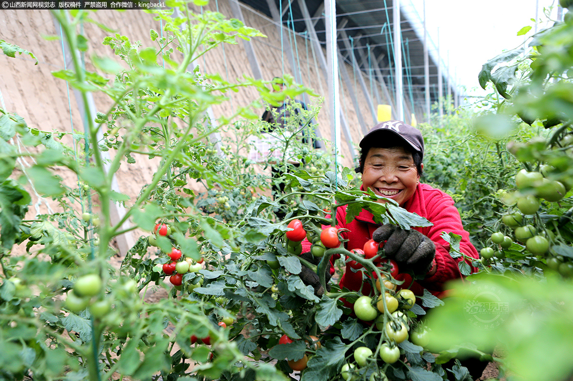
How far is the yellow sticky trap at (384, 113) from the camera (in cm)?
236.1
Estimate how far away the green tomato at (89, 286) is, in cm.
36.6
